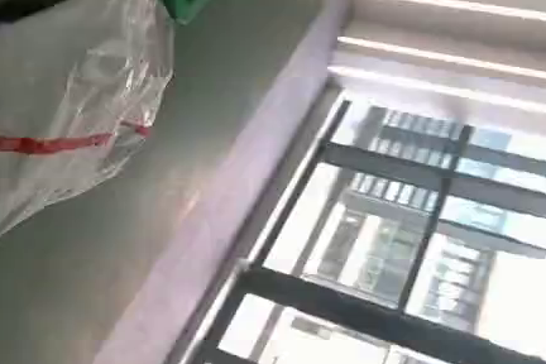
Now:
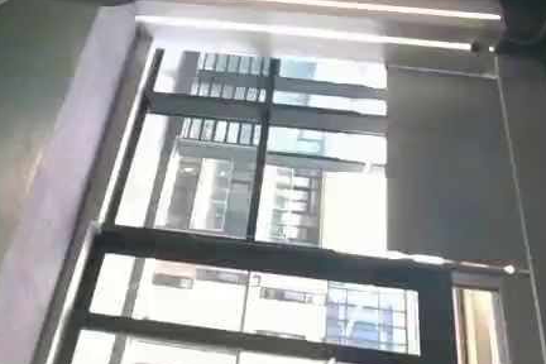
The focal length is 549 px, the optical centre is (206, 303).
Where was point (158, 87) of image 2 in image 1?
[337, 138]
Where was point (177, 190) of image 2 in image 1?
[335, 239]
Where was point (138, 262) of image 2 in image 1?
[277, 308]
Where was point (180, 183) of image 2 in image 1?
[339, 233]
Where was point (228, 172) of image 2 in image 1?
[391, 230]
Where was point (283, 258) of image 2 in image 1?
[434, 337]
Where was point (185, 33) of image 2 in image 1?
[376, 88]
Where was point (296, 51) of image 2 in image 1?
[496, 121]
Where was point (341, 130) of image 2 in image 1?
[529, 211]
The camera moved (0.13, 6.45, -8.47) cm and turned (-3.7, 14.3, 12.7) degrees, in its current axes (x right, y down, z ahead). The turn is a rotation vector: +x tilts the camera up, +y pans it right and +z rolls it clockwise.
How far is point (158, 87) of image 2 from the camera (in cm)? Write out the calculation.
Match in image 1: (337, 138)
Lens distortion: small
Without the rotation = (337, 138) rotated by (3.7, -14.3, -12.7) degrees = (157, 92)
Disparity in y = 92 - 87 = 5 px, too small to triangulate
Estimated depth ≈ 386.3 cm
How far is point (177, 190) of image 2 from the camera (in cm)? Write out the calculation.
Match in image 1: (335, 239)
Lens distortion: small
Without the rotation = (335, 239) rotated by (3.7, -14.3, -12.7) degrees = (177, 193)
Disparity in y = 193 - 190 = 3 px, too small to triangulate
Estimated depth ≈ 345.9 cm
